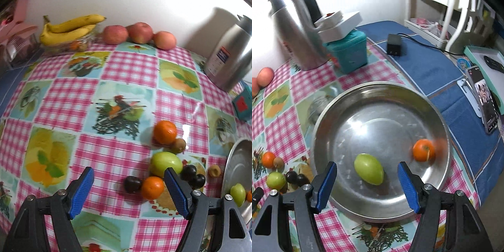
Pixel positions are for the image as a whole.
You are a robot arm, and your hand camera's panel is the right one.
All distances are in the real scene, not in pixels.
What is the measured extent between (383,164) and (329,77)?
0.235 meters

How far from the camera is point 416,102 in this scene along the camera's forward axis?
208mm

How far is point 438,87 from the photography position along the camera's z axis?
248mm

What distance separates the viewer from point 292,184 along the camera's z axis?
0.583ft

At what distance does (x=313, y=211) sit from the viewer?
4.9 cm

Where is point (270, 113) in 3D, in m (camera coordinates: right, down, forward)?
(-0.293, -0.041, 0.229)

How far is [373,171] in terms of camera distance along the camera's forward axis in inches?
6.17

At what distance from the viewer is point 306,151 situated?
201mm

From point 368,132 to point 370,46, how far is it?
26.4 cm

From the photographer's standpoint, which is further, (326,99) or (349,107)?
(326,99)

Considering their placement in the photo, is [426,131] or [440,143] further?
[426,131]

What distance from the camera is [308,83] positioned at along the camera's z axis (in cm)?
25.5

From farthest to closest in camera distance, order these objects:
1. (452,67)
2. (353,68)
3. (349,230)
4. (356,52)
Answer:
(452,67) > (353,68) > (356,52) > (349,230)

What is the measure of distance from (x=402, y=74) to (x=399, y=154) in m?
0.180

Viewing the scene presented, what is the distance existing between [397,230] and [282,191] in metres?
0.253

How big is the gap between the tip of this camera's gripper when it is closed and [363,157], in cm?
4.4

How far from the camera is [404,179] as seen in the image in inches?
3.63

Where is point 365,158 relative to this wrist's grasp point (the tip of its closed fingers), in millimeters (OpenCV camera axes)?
(-6, 3, 41)

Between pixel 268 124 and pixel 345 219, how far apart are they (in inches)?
12.02

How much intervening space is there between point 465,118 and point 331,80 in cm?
33.0

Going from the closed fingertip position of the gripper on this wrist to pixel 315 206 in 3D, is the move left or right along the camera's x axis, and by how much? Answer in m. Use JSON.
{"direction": "left", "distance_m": 0.024}

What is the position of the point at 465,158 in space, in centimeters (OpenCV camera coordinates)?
(18.4, 6.2, 19.3)

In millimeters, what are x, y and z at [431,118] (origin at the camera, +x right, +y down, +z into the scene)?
(96, -13, 201)

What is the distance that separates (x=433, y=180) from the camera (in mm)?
168

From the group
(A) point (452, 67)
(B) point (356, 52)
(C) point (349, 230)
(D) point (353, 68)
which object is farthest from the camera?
(A) point (452, 67)

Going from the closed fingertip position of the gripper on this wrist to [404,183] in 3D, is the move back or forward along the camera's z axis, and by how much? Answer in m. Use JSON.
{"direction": "back", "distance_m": 0.036}

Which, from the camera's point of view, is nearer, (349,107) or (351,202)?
(351,202)
